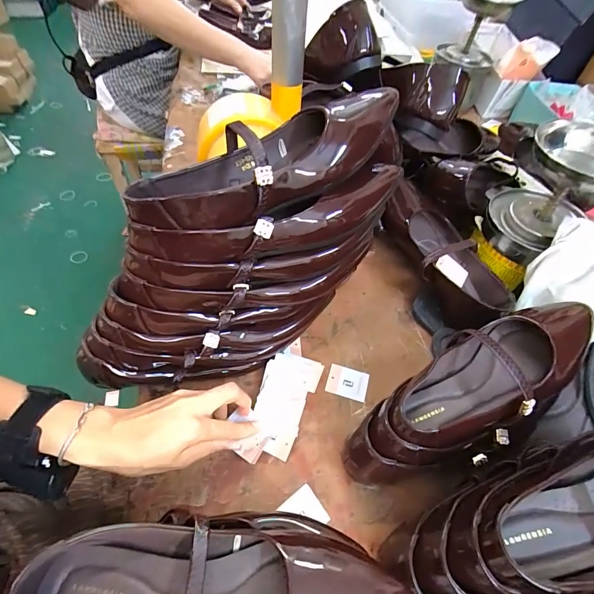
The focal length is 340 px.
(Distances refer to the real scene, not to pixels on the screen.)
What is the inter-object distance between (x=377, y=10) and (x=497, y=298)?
116.5 cm

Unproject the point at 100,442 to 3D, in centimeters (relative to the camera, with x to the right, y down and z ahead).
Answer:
(-16.9, 12.6, 29.4)

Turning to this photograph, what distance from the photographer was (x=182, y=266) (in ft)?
1.004

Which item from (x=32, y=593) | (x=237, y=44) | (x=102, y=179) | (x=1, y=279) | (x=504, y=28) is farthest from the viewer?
(x=102, y=179)

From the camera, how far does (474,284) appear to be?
481 millimetres

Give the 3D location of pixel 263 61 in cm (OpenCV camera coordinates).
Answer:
(-7.1, -50.2, 74.4)

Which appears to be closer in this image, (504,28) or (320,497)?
(320,497)

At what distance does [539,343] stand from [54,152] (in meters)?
2.386

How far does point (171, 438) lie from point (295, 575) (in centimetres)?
14.6

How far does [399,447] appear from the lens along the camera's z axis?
31.5 centimetres

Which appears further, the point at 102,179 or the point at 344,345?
the point at 102,179

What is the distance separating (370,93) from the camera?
316mm

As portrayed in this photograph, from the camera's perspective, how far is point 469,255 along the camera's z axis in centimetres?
48.7

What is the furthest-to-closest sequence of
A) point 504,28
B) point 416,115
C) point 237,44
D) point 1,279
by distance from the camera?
point 1,279 → point 504,28 → point 237,44 → point 416,115

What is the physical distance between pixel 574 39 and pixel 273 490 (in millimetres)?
1092

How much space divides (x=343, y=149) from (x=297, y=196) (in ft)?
0.208

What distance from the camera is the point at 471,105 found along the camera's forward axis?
2.847ft

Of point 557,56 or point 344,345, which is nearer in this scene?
point 344,345

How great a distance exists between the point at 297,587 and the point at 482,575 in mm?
134

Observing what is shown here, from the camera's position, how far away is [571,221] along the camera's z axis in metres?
0.407

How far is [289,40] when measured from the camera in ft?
1.142

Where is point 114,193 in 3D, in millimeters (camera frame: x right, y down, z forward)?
(-880, -496, 1677)

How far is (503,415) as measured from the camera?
1.005 feet
